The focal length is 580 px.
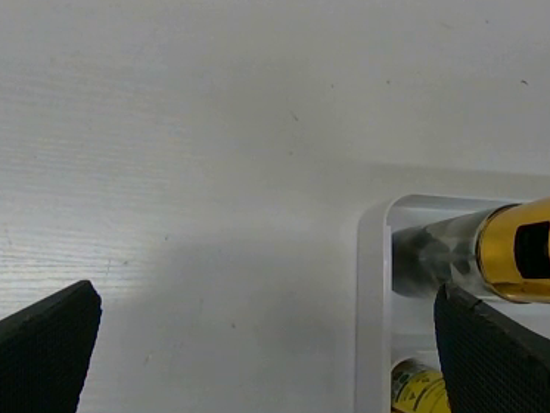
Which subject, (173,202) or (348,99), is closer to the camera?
(173,202)

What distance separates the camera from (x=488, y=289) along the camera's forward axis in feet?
0.770

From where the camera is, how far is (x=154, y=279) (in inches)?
12.52

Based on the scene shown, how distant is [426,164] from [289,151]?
8.7 cm

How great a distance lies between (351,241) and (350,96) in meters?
0.088

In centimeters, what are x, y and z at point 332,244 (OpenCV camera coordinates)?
(3.4, 2.2, 34.0)

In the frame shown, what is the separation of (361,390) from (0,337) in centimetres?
25.4

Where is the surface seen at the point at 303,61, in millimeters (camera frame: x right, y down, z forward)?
(17, -87, 351)

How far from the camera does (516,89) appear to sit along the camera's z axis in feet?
1.240

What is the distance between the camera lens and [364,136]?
0.353 metres

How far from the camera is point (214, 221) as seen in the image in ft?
1.078

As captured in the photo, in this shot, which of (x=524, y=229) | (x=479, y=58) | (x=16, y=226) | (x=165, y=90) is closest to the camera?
(x=524, y=229)

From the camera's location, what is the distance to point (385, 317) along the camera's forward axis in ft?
0.994

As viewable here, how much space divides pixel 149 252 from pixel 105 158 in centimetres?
5.7

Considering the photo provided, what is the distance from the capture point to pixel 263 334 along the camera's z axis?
326mm

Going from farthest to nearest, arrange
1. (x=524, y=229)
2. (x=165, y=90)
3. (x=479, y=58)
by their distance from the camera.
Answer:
(x=479, y=58), (x=165, y=90), (x=524, y=229)

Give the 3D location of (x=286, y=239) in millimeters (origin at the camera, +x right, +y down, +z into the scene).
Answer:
(7, 19, 335)

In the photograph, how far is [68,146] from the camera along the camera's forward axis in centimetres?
31.8

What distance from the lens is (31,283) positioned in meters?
0.305

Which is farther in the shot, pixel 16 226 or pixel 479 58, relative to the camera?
pixel 479 58

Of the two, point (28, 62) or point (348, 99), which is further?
point (348, 99)

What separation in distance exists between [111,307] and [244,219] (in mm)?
87

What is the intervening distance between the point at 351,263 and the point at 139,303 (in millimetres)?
123
